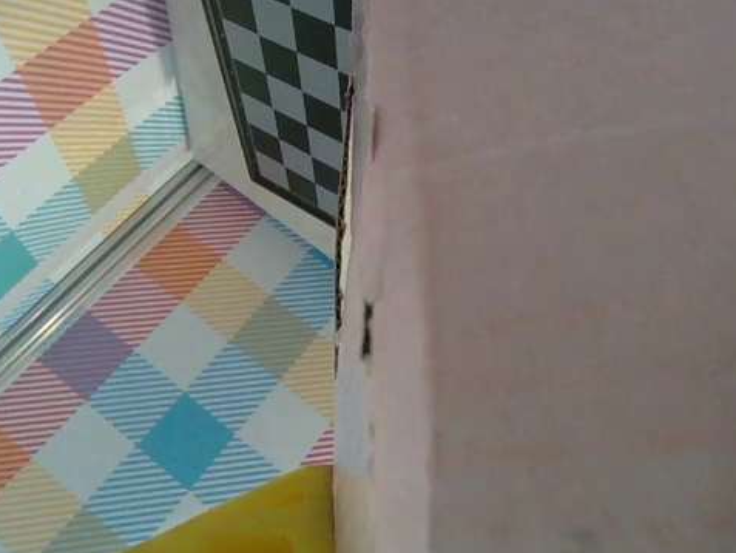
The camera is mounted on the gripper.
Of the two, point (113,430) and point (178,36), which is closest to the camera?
point (178,36)
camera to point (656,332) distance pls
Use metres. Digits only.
0.05
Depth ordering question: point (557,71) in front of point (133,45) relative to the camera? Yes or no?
yes
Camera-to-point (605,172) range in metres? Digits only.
0.06
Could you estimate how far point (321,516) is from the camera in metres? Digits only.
0.07
